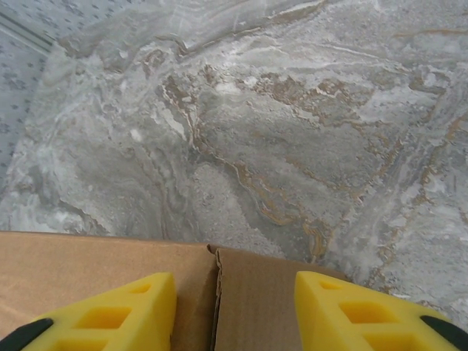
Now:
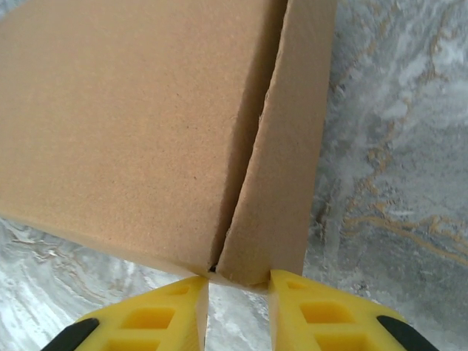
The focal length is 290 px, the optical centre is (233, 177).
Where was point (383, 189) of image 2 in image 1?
[389, 277]
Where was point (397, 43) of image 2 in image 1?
[400, 171]
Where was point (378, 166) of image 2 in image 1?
[386, 260]
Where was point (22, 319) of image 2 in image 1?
hidden
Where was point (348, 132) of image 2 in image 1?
[365, 233]
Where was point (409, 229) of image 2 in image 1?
hidden
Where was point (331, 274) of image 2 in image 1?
hidden
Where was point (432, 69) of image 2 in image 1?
[423, 195]
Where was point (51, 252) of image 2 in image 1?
hidden
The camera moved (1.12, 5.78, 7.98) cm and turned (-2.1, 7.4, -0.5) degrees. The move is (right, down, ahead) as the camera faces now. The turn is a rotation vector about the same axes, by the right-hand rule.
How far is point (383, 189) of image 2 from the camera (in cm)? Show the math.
Match in image 1: (389, 277)
Lens distortion: small
Corrected for the turn = (389, 277) rotated by (2.1, -7.4, 0.5) degrees = (341, 261)
Shift in y = 261 - 189 = 72 px
Pixels from centre = 261 - 177 = 84 px
Depth = (focal length × move down - pixels from centre × move ahead) / shift = (290 × 5.78 - 84 × 7.98) / 72 = (1676.2 - 670.32) / 72 = 1005.88 / 72 = 14.0 cm
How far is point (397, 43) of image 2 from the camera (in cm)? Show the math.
Match in image 1: (400, 171)
Lens distortion: small
Corrected for the turn = (400, 171) rotated by (2.1, -7.4, 0.5) degrees = (354, 162)
Shift in y = 162 - 43 = 119 px
Pixels from centre = 162 - 177 = -15 px
Depth = (focal length × move down - pixels from centre × move ahead) / shift = (290 × 5.78 - (-15) × 7.98) / 119 = (1676.2 - (-119.7)) / 119 = 1795.9 / 119 = 15.1 cm
